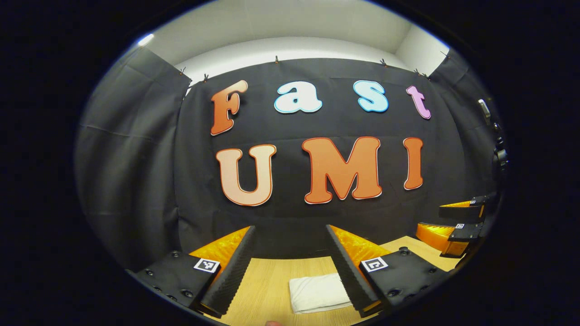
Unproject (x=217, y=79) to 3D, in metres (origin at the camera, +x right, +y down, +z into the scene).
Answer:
(-0.457, -0.621, 0.672)

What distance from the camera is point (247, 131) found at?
2.069 ft

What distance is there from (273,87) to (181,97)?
0.65 meters

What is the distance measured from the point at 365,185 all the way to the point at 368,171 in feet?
0.24

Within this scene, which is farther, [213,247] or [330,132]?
[330,132]

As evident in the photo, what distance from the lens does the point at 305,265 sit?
540 mm

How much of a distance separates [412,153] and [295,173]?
1.954 ft

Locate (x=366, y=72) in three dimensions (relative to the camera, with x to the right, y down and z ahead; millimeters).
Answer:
(435, -607, 564)

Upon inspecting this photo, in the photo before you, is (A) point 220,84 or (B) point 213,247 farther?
(A) point 220,84

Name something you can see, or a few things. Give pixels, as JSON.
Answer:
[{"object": "wooden table", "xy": [267, 290]}, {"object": "folded white trousers", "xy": [317, 293]}]

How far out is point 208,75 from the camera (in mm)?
677

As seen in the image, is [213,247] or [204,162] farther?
[204,162]

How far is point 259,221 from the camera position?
61.8 cm

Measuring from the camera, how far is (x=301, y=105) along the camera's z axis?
607 millimetres

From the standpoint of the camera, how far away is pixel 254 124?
63.1cm

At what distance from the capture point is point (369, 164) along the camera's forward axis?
0.57 meters

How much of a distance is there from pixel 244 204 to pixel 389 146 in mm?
733

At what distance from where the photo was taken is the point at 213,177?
25.27 inches
